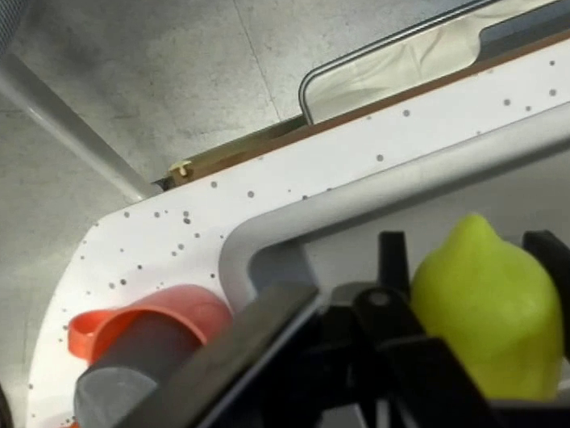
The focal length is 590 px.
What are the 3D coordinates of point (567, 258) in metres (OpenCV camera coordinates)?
(0.070, 0.011, 0.139)

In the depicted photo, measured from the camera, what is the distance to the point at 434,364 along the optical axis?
0.094m

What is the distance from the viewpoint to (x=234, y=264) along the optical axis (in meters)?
0.271

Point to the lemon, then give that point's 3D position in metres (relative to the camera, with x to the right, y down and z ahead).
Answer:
[491, 324], at (0.050, 0.027, 0.138)

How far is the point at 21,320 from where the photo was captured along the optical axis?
3.274ft

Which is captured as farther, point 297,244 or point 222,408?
point 297,244

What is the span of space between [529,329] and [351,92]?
0.250 m

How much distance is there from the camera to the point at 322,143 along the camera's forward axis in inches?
9.92

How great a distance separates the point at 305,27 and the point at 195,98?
181mm

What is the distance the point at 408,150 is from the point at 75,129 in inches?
24.04

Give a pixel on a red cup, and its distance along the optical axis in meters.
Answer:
(181, 304), 0.258 meters

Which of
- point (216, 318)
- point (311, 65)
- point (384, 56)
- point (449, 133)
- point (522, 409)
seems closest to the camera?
point (522, 409)

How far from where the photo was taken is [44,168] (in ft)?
3.015

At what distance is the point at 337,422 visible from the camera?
282 millimetres

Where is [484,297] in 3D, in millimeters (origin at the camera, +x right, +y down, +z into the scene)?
(49, 21, 141)

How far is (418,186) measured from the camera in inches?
9.60

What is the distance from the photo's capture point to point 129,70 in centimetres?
85.0

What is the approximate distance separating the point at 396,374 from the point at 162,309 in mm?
173

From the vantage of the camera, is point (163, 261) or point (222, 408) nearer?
point (222, 408)
